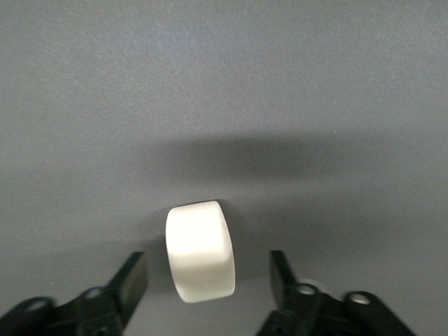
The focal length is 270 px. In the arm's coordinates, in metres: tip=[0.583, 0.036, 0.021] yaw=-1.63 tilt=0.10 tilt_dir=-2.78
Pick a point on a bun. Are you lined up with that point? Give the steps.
Bun: at (201, 250)
Where the gripper would land: (209, 273)
Gap right in the image ≈ -0.003 m
Gap up in the image ≈ 0.023 m
Image right, in the arm's axes = (cos(yaw), sin(yaw)) = (cos(-1.63), sin(-1.63)) = (-0.059, -0.998)
Image up, in the arm's axes = (-sin(yaw), cos(yaw)) = (0.998, -0.059)
Move = gap right × image right + gap up × image up = -0.003 × (-0.059, -0.998) + 0.023 × (0.998, -0.059) = (0.023, 0.002) m
Target = tip + move = (0.583, 0.036) + (0.023, 0.002) = (0.606, 0.038) m
Distance to move = √(0.023² + 0.002²) = 0.023 m
Lined up (within 0.02 m)? 0.023 ≥ 0.02, so no
